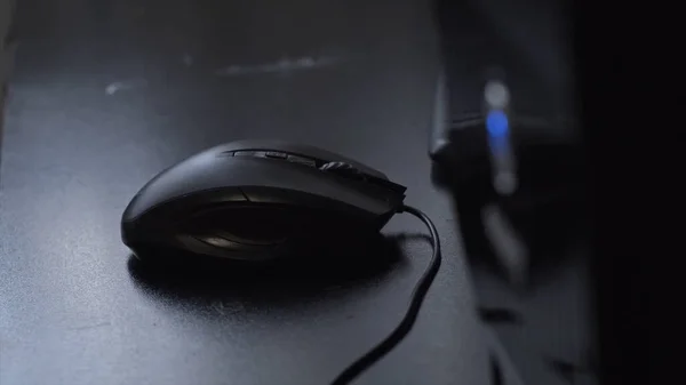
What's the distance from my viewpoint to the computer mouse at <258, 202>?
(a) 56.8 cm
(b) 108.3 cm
a
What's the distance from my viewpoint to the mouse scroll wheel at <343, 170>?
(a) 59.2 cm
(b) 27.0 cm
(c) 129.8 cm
a
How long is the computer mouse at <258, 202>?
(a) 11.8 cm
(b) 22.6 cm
a
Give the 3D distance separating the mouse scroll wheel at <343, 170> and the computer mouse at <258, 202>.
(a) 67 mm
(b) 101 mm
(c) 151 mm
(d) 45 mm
d
